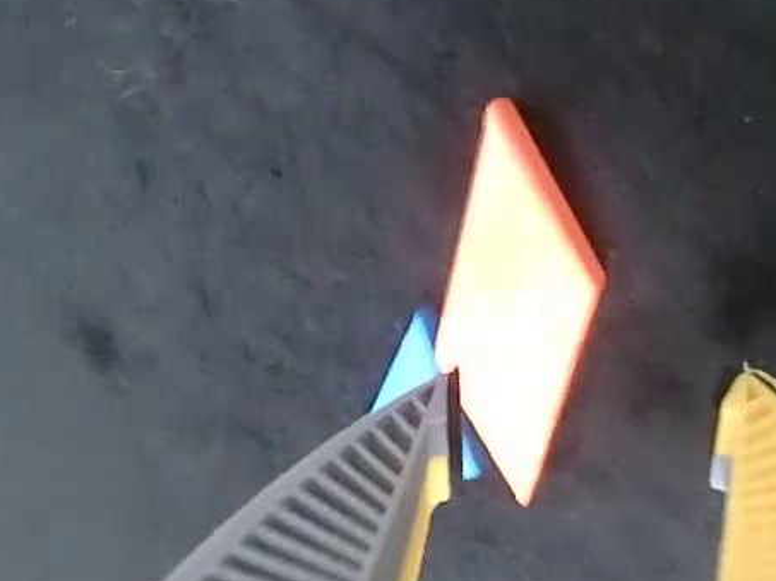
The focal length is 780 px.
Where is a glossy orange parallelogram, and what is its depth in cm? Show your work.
Location: (518, 309)
Endpoints: (445, 286), (593, 318)
Apparent size = √((593 − 445)² + (318 − 286)²) = 151 px
Physical size ≈ 2.7 cm
Depth = focal length × physical size ÷ apparent size = 780 × 2.7 ÷ 151 = 13.9 cm
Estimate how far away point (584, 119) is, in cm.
12.5
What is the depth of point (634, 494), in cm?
14.4
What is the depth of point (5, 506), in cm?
20.7
